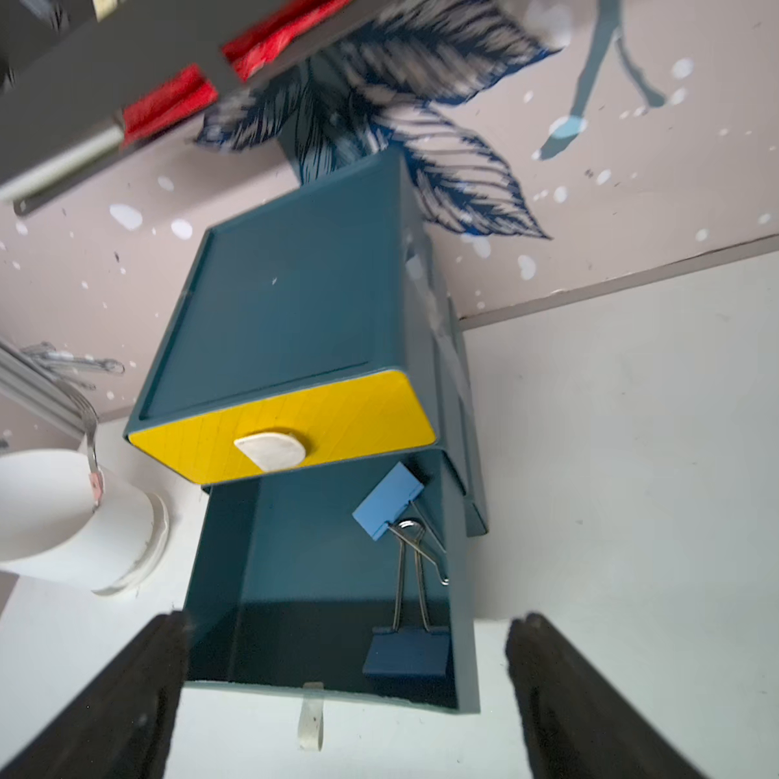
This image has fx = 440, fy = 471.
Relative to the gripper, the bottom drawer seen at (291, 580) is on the left.
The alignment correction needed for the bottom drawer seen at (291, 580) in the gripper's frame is 4 cm to the left and 19 cm down.
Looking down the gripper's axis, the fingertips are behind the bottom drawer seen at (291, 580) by 17 cm.
